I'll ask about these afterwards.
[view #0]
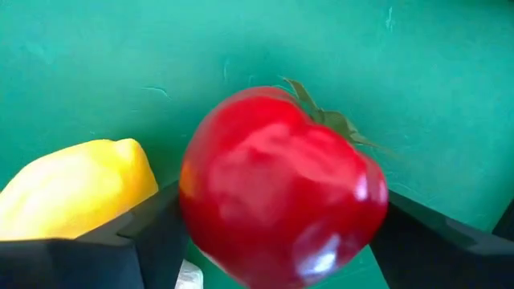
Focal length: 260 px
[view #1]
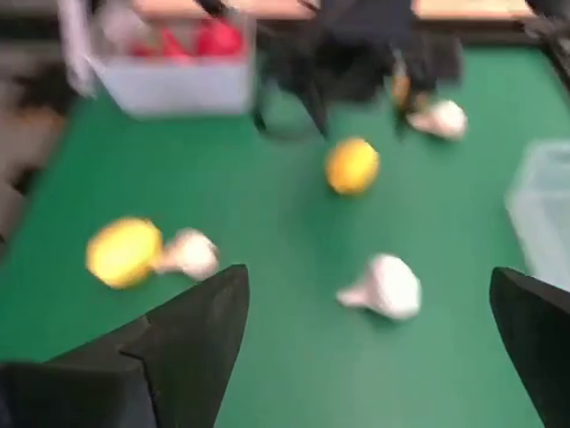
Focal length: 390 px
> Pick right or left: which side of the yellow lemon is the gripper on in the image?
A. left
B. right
B
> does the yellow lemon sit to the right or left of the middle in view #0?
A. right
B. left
B
